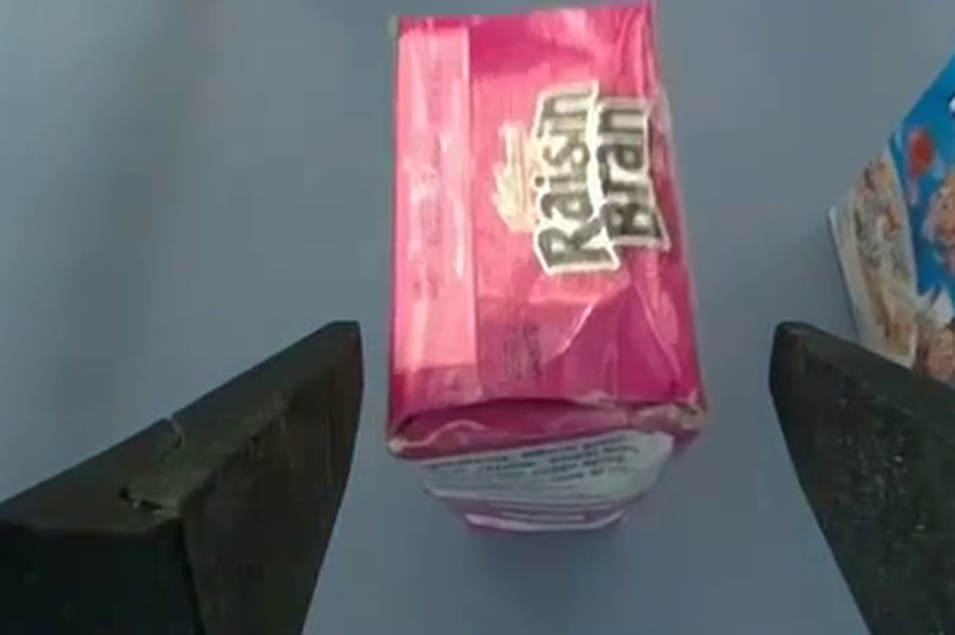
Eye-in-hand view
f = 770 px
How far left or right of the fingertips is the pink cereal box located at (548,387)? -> Left by 0.004 m
